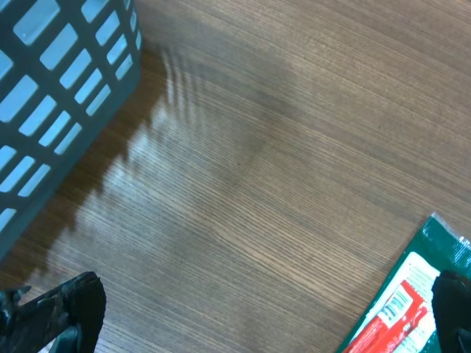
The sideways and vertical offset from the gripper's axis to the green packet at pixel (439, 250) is 6 inches right and 5 inches down.
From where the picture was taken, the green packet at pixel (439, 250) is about 11 inches away.
